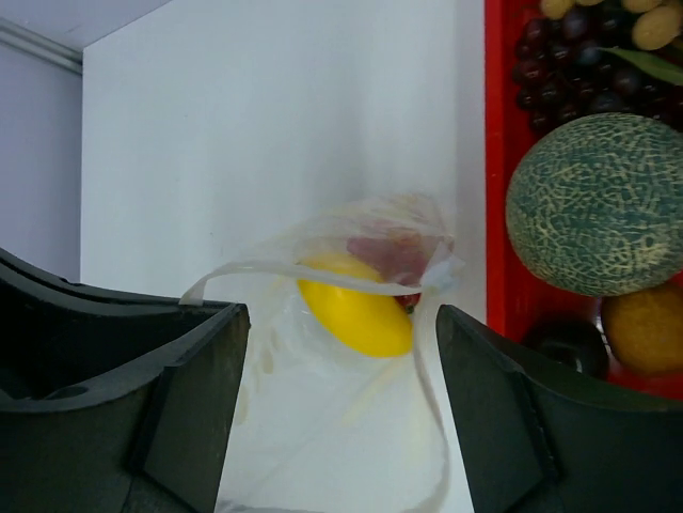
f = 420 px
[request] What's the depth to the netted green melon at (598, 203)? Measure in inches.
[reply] 9 inches
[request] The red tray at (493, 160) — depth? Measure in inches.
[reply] 12 inches
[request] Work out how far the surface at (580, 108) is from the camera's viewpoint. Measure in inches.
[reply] 12 inches
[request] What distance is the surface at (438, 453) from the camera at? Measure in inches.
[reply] 16 inches
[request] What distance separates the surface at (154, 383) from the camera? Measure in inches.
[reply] 3 inches
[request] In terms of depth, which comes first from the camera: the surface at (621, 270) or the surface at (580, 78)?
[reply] the surface at (621, 270)
